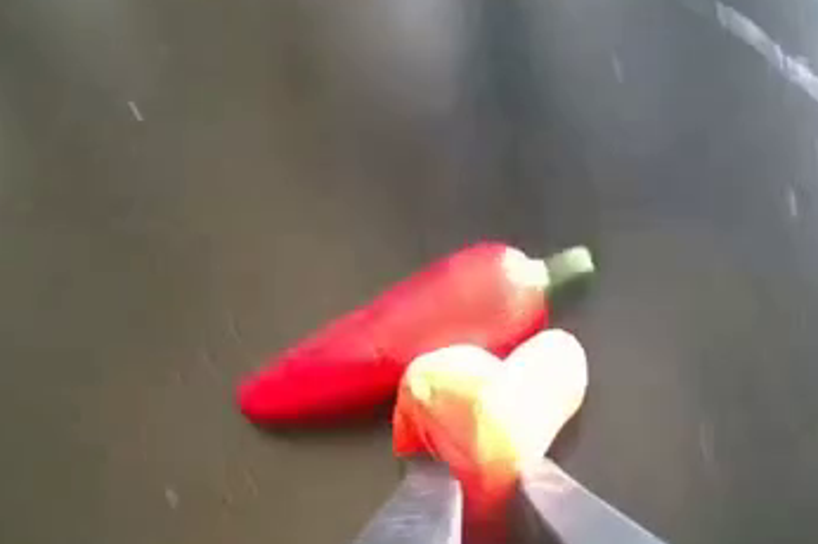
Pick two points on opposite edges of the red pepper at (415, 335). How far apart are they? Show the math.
Physical size ≈ 6.5 cm
Endpoints: (251, 418), (585, 251)
Size in the image = √((585 − 251)² + (418 − 251)²) = 373 px
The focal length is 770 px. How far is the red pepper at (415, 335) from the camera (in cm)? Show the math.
Distance = focal length × physical size ÷ size in the image = 770 × 6.5 ÷ 373 = 13.4 cm
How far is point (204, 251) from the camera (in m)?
0.157
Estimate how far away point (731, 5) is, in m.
0.170
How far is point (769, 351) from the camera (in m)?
0.128
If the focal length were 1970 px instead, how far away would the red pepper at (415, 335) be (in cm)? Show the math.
Distance = focal length × physical size ÷ size in the image = 1970 × 6.5 ÷ 373 = 34.3 cm
